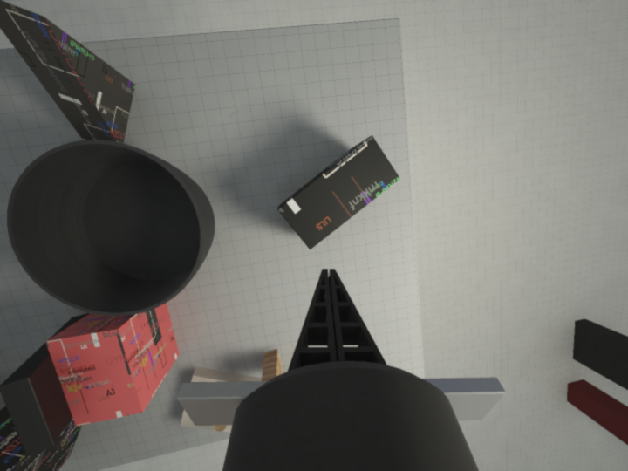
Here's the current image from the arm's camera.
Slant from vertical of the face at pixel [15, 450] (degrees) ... 0 deg
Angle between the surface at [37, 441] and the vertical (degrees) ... 71 deg
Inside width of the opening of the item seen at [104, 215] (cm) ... 16 cm
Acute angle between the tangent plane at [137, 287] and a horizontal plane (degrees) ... 82 deg
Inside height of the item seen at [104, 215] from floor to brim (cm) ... 7 cm
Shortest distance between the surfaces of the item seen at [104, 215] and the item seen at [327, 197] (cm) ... 7 cm
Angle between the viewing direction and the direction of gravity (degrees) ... 12 deg
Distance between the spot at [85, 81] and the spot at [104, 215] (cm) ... 14 cm
